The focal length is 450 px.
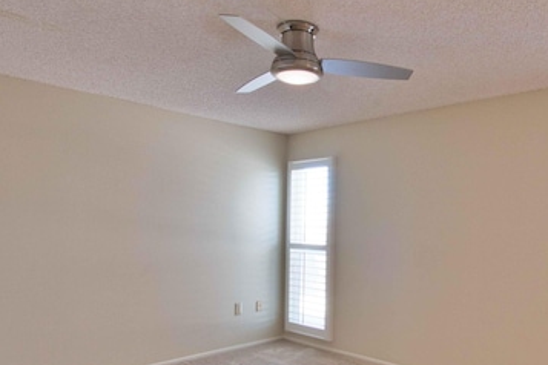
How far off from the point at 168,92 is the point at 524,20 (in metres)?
2.60

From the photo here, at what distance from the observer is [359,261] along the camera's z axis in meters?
4.20

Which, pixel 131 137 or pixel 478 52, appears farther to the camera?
pixel 131 137

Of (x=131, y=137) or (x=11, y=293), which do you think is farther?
(x=131, y=137)

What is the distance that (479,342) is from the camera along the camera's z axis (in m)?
3.21

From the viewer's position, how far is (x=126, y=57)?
9.82 ft

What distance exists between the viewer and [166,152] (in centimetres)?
428

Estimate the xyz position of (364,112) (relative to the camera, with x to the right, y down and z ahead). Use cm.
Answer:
(83, -62, 400)

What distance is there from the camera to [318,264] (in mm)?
4568

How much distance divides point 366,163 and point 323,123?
2.01 ft

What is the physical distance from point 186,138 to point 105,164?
30.4 inches

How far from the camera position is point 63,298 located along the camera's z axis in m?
3.67

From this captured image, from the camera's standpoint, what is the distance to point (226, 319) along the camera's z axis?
4531 millimetres

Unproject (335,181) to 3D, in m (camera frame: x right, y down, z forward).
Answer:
(0.65, 0.00, 4.51)

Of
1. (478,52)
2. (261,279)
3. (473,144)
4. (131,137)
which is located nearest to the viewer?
(478,52)

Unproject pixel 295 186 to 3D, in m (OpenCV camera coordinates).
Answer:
(0.26, 0.05, 4.97)

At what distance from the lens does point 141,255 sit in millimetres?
4087

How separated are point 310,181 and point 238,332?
1.75m

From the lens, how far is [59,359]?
360 centimetres

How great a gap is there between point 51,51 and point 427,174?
2825 millimetres

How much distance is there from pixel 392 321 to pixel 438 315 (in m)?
0.48

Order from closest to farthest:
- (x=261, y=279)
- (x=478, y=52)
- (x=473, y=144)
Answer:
1. (x=478, y=52)
2. (x=473, y=144)
3. (x=261, y=279)

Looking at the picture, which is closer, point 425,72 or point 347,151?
point 425,72
